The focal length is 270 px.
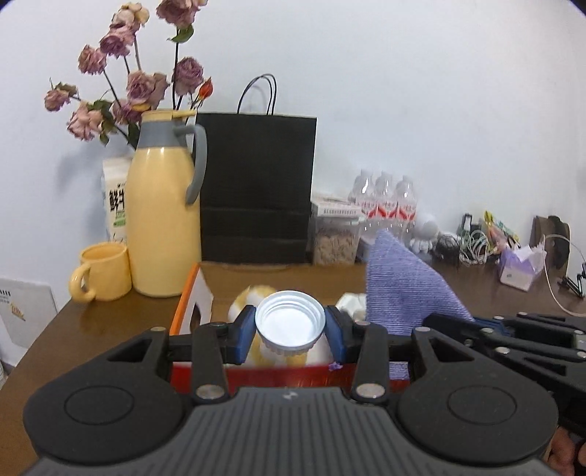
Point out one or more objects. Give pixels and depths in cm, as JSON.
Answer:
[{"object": "brown table", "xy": [110, 326], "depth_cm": 33.5}, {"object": "yellow mug", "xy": [103, 271], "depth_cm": 37.8}, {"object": "black paper bag", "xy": [256, 190], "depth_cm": 55.9}, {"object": "white plastic cap", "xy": [290, 327], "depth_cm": 14.0}, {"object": "yellow thermos jug", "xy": [165, 227], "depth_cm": 40.5}, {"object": "red cardboard box", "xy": [256, 375], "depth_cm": 21.7}]

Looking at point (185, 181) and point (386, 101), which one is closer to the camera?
point (185, 181)

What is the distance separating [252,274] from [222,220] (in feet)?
0.60

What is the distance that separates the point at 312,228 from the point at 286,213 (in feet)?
0.23

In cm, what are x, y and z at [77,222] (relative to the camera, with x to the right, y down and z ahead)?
(-61.3, -6.3, 60.5)

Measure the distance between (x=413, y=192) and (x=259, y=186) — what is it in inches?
16.83

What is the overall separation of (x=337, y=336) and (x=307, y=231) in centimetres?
51.6

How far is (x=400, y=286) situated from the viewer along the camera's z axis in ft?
0.60

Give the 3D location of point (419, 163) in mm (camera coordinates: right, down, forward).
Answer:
(369, -236, 704)

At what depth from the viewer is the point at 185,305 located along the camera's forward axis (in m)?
0.30

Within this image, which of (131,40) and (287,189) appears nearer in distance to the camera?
(131,40)

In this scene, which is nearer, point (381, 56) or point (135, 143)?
point (135, 143)

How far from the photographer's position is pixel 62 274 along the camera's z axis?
63.8 centimetres

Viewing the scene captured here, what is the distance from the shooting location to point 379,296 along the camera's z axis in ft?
0.63

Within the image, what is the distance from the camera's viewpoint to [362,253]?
25.17 inches

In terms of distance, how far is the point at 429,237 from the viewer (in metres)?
0.72

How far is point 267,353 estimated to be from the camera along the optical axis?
0.22m

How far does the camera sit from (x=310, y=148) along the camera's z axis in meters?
0.54
